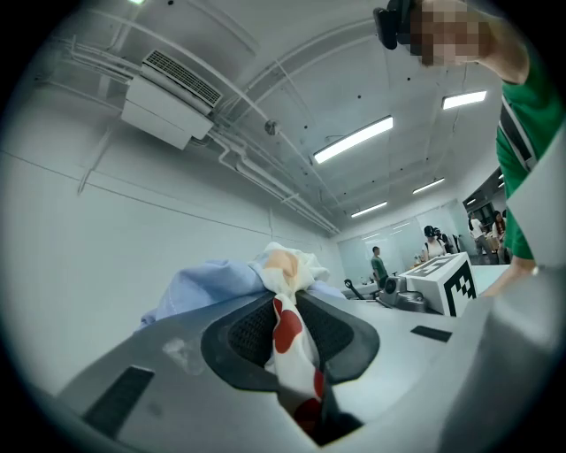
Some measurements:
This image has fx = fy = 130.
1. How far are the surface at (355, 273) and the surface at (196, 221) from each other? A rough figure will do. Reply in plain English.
Roughly 505 cm.
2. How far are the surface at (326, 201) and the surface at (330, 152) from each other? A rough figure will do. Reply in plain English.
Roughly 307 cm.
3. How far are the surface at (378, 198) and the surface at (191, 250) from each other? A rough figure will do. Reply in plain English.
Roughly 571 cm.
